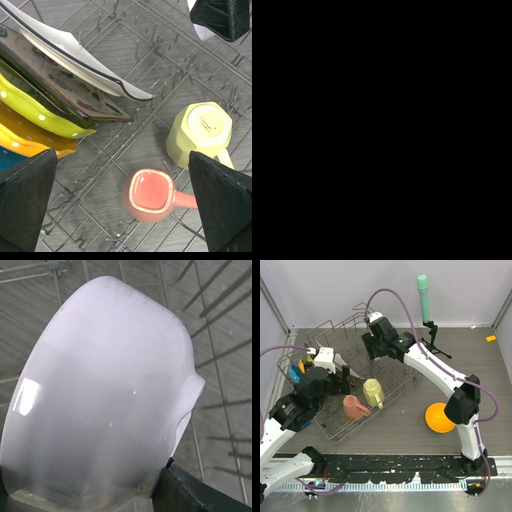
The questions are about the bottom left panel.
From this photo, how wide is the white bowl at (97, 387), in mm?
About 60 millimeters.
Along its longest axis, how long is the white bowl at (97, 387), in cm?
About 8.9 centimeters.
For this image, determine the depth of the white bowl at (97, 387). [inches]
About 4.3 inches.
